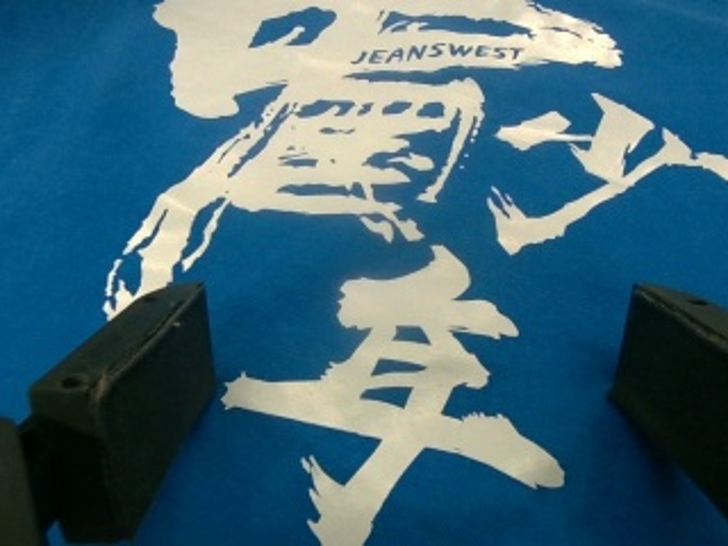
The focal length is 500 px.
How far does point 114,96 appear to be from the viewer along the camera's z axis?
0.152 metres

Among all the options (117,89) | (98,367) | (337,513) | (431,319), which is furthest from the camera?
(117,89)

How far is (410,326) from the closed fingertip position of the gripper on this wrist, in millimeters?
8

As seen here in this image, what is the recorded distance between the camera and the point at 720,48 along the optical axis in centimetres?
16.3

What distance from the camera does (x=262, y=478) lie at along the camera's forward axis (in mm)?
89

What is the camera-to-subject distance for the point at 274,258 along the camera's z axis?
117mm

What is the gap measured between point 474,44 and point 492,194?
6.8cm

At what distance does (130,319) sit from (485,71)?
132mm

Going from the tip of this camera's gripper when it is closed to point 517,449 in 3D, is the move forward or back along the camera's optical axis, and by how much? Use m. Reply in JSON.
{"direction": "back", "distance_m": 0.021}

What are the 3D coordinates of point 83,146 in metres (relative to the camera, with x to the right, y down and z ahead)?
(-0.080, -0.036, 0.140)

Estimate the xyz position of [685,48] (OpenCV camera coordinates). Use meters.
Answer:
(0.108, -0.075, 0.163)

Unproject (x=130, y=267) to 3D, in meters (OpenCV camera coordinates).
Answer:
(-0.055, -0.001, 0.116)

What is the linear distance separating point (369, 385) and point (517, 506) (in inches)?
1.34

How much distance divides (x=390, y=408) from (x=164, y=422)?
0.042m

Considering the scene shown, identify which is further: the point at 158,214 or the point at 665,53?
the point at 665,53

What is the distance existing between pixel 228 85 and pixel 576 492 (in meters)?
0.142

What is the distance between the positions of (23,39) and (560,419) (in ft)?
0.672

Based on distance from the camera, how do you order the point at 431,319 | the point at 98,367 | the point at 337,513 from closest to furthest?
the point at 98,367 < the point at 337,513 < the point at 431,319

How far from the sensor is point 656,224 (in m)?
0.122

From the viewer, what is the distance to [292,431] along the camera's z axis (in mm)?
94

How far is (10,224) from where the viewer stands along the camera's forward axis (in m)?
0.125

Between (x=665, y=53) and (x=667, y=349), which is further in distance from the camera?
(x=665, y=53)

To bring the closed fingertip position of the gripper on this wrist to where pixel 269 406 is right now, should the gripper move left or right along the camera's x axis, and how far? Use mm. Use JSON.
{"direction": "left", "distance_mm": 28}

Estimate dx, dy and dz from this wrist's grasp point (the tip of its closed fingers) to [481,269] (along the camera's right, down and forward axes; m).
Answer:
(0.017, -0.007, 0.002)

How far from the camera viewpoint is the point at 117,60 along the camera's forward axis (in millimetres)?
162

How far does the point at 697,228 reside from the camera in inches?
4.76

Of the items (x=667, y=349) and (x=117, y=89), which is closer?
(x=667, y=349)
